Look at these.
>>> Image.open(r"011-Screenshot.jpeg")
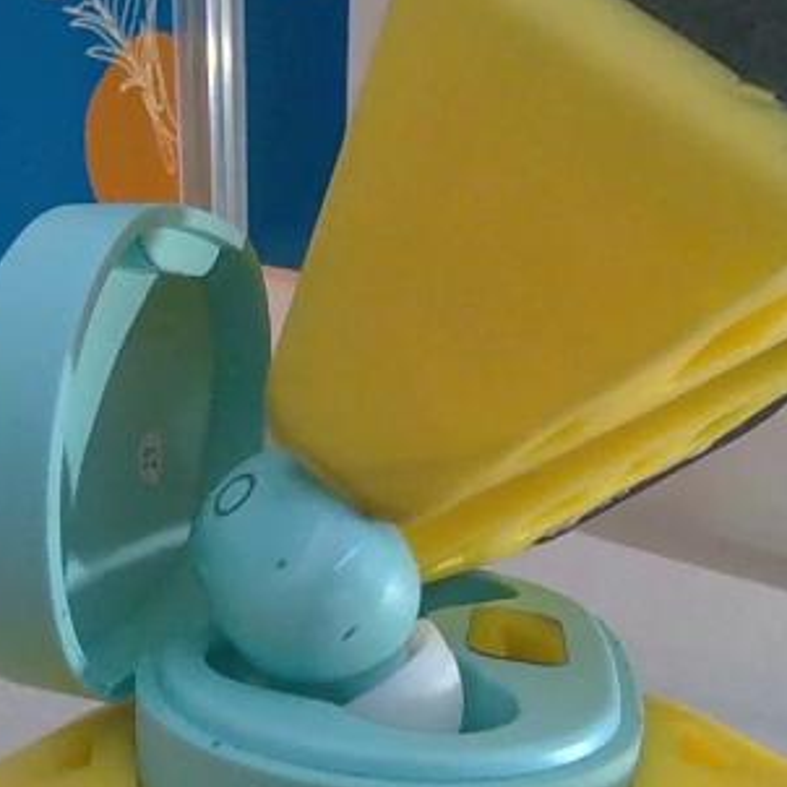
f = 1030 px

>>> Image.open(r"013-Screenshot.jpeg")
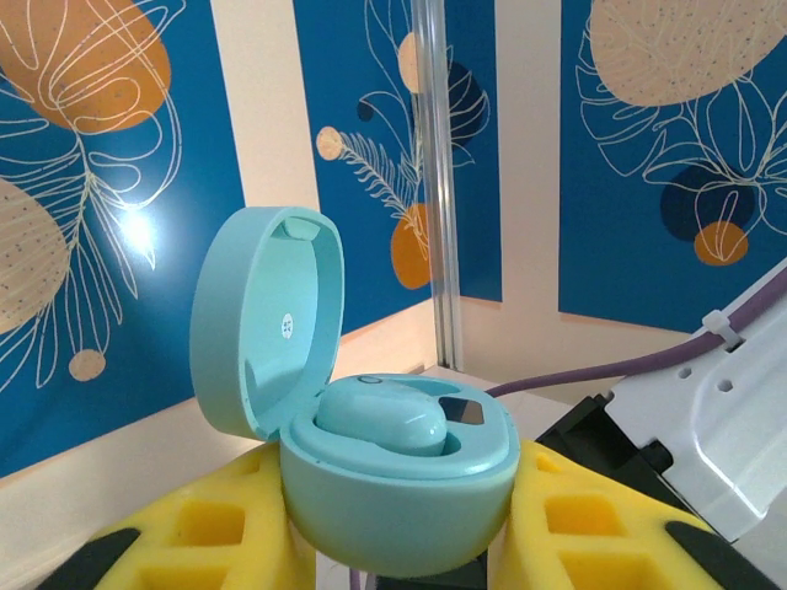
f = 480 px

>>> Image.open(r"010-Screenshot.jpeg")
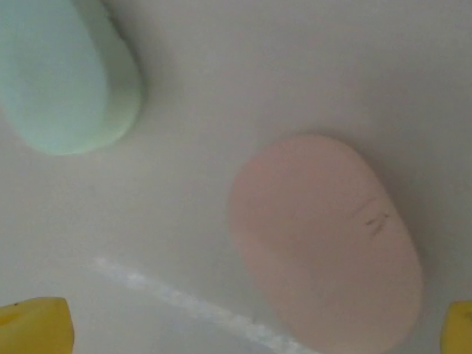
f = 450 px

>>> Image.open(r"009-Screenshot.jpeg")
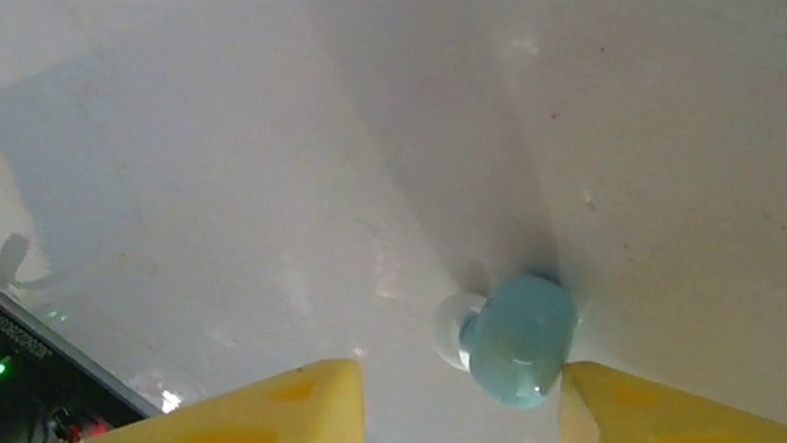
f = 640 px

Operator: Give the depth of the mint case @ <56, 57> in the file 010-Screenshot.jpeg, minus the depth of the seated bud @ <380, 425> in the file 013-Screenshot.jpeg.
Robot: 5.4 cm.
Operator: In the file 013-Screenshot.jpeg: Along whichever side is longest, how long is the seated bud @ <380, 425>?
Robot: 2.0 cm.
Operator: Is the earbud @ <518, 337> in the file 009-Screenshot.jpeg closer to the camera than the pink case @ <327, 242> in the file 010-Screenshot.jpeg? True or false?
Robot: True.
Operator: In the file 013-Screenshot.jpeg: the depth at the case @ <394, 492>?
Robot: 6.2 cm.
